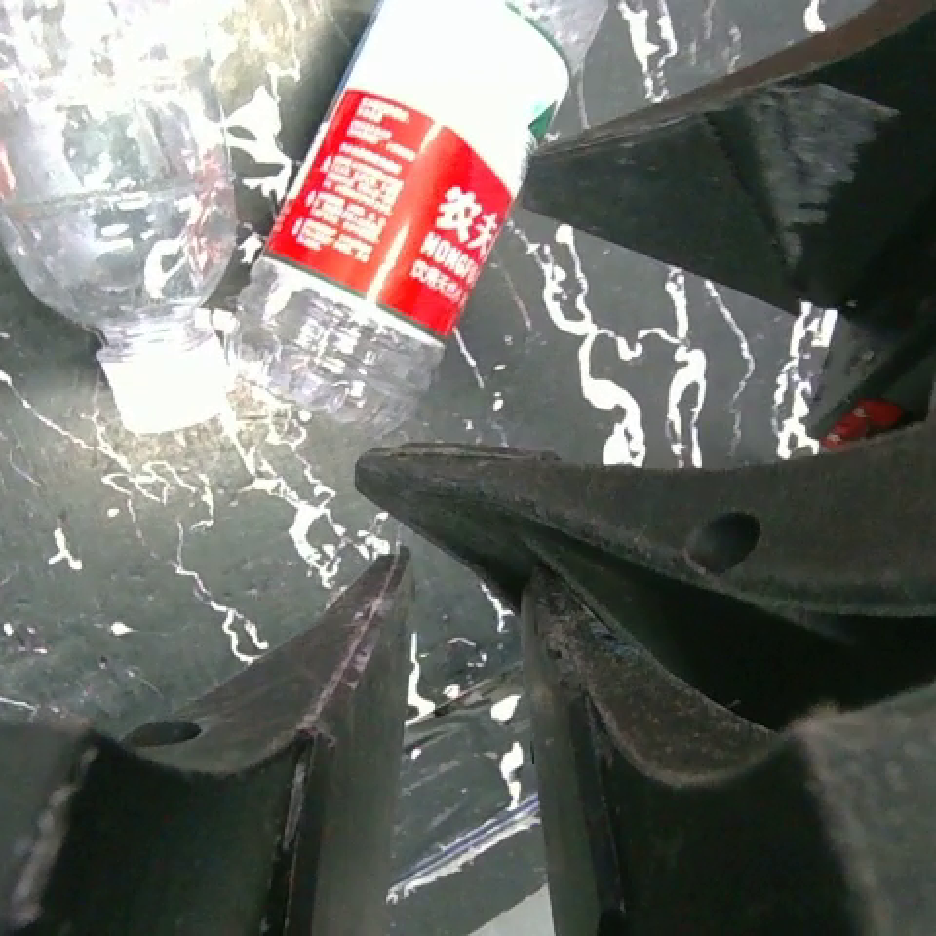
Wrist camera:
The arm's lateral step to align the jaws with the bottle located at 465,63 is 0.1 inches left.
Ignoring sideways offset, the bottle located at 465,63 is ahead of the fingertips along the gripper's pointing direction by 6.0 inches.
